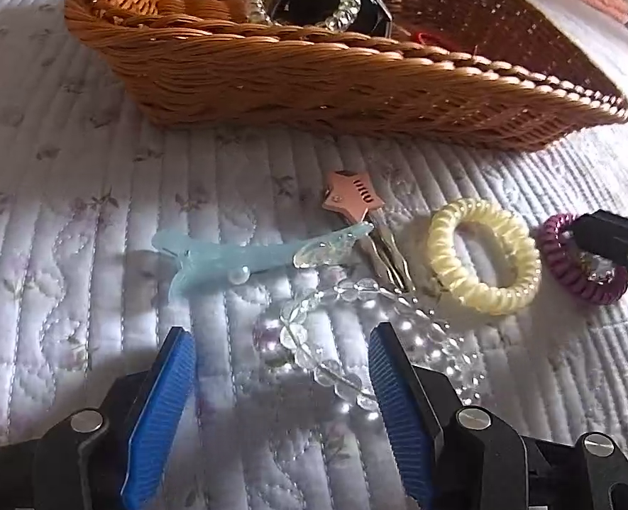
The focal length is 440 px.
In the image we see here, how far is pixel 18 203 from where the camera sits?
0.423 ft

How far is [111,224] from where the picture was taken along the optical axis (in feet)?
0.448

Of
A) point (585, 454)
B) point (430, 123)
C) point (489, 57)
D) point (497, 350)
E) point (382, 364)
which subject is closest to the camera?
point (585, 454)

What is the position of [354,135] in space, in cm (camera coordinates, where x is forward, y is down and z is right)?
(19.8, -5.5, 1.9)

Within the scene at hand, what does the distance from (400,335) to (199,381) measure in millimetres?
67

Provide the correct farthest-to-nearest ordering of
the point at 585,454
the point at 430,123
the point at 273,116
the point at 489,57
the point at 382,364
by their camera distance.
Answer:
the point at 489,57, the point at 430,123, the point at 273,116, the point at 382,364, the point at 585,454

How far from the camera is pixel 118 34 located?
0.346ft

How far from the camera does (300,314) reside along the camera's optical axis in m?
0.138

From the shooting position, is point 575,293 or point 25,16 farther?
point 25,16

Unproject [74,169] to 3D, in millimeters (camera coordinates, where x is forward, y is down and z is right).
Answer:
(145, -31, -90)

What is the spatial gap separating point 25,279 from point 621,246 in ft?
0.771

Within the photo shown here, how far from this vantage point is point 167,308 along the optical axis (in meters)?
0.126

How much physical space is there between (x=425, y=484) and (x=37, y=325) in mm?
111

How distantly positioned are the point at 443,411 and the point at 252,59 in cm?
11.0

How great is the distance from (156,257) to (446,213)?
11.2cm

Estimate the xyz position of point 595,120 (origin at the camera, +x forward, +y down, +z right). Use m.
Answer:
(0.185, -0.067, 0.148)

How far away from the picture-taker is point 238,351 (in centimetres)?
12.5

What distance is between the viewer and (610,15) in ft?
3.543

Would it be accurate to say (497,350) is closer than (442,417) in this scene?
No

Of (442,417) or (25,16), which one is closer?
(442,417)

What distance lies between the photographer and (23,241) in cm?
12.2

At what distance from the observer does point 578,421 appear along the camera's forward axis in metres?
0.139

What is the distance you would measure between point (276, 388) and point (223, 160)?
9.3 centimetres
